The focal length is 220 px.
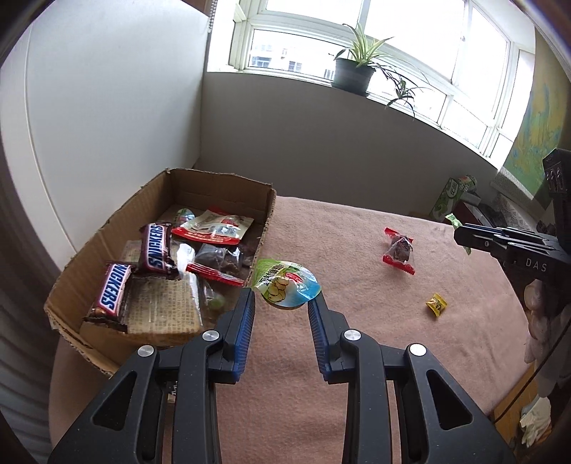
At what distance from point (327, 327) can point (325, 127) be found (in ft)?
2.447

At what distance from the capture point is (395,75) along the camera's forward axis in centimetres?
48.6

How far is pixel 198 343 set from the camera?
0.231 feet

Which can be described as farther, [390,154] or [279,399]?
[390,154]

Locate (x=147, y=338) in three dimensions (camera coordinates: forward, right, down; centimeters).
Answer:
(13.5, -10.5, 8.0)

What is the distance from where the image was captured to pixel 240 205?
0.979ft

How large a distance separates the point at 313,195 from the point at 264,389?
2.601 ft

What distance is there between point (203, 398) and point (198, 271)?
0.156 metres

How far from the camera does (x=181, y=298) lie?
0.165m

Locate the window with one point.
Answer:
(416, 33)

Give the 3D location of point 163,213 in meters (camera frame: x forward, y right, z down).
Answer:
(0.288, -0.173, -0.034)

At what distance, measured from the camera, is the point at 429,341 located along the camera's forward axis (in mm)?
207

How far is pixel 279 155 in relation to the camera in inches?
29.76

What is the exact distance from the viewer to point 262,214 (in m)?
0.301

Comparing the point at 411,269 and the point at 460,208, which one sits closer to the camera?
the point at 411,269

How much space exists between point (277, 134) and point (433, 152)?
670 mm

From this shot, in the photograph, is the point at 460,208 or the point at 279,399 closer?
the point at 279,399

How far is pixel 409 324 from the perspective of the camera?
225 mm
